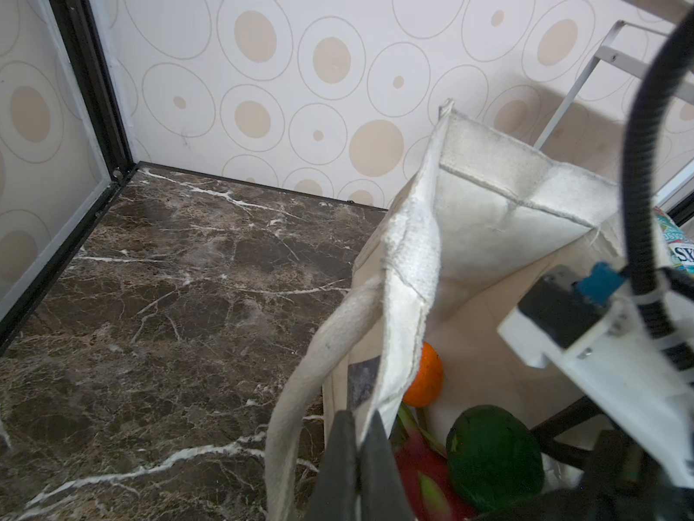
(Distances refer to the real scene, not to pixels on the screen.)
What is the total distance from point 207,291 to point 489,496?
35.2 cm

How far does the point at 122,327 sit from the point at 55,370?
0.195 feet

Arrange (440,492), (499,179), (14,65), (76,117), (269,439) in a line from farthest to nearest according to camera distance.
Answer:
1. (76,117)
2. (14,65)
3. (440,492)
4. (499,179)
5. (269,439)

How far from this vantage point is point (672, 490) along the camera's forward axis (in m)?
0.11

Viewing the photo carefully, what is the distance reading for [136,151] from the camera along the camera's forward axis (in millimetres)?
522

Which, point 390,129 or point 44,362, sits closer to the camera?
point 44,362

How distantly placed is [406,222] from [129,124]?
573 mm

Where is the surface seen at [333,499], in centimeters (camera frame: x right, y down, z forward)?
(-0.3, 4.6, 6.0)

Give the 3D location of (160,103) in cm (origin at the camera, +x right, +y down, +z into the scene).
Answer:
(-29.6, -23.4, 47.2)

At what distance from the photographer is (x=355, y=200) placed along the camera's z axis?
0.62 m

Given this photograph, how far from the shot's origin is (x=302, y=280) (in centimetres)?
42.7

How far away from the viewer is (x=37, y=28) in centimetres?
35.6

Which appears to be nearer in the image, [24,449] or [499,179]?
[499,179]

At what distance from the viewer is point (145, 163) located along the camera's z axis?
0.52m

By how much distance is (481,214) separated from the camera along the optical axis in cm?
19.5

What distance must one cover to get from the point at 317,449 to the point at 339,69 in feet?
1.59

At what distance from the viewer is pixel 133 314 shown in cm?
33.6
